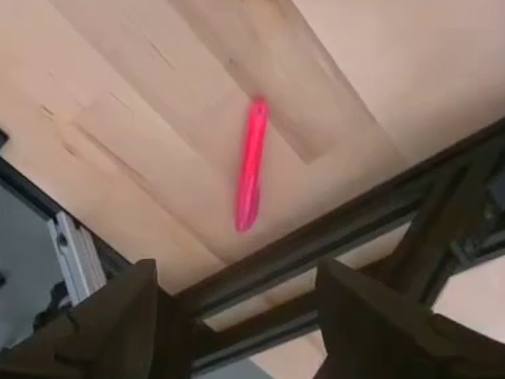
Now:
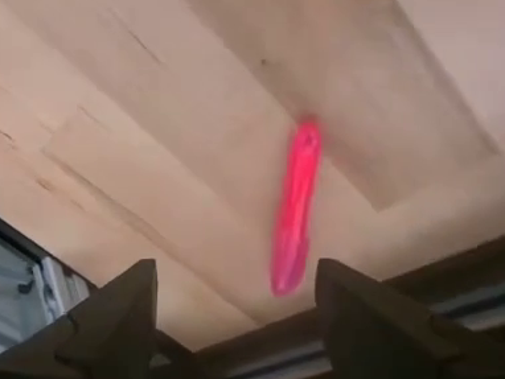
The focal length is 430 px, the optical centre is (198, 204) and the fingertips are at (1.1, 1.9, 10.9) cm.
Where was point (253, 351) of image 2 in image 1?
[218, 287]
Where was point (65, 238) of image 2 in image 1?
[79, 194]
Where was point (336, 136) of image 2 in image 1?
[277, 109]
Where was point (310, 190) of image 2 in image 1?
[261, 148]
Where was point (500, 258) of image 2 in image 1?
[386, 195]
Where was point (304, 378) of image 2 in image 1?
[254, 316]
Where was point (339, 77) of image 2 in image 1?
[277, 71]
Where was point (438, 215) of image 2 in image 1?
[345, 166]
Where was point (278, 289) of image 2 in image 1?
[239, 228]
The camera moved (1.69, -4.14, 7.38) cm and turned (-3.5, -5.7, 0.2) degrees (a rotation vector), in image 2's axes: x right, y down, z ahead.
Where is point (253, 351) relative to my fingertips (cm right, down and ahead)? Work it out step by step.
In image 1: (218, 287)
Lens distortion: small
Corrected for the turn = (218, 287) rotated by (3.5, 5.7, -0.2) degrees = (261, 261)
Shift in y = 261 − 351 = -90 px
Pixels from centre = 261 − 204 = 57 px
Depth = (focal length × move down − pixels from centre × move ahead) ÷ shift = (430 × (-4.14) − 57 × 7.38) ÷ (-90) = (-1780.2 − 420.66) ÷ (-90) = -2200.86 ÷ (-90) = 24.5 cm
Right of the camera = (x − centre x) × depth ÷ focal length = (253 − 198) × 24.5 ÷ 430 = 3.1 cm
Down from the camera = (y − centre y) × depth ÷ focal length = (351 − 204) × 24.5 ÷ 430 = 8.4 cm
Offset = (right, down, depth) − fingertips = (3.1, 8.4, 24.5) − (1.1, 1.9, 10.9) = (2.0, 6.5, 13.6) cm
Would closing now pinch that exact spot? no
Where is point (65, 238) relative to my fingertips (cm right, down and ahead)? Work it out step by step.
In image 1: (79, 194)
Lens distortion: small
Corrected for the turn = (79, 194) rotated by (3.5, 5.7, -0.2) degrees = (124, 168)
Shift in y = 168 − 238 = -70 px
Pixels from centre = 168 − 204 = -36 px
Depth = (focal length × move down − pixels from centre × move ahead) ÷ shift = (430 × (-4.14) − (-36) × 7.38) ÷ (-70) = (-1780.2 − (-265.68)) ÷ (-70) = -1514.52 ÷ (-70) = 21.6 cm
Right of the camera = (x − centre x) × depth ÷ focal length = (65 − 198) × 21.6 ÷ 430 = -6.7 cm
Down from the camera = (y − centre y) × depth ÷ focal length = (238 − 204) × 21.6 ÷ 430 = 1.7 cm
Offset = (right, down, depth) − fingertips = (-6.7, 1.7, 21.6) − (1.1, 1.9, 10.9) = (-7.8, -0.2, 10.7) cm
Would closing now pinch that exact spot? no
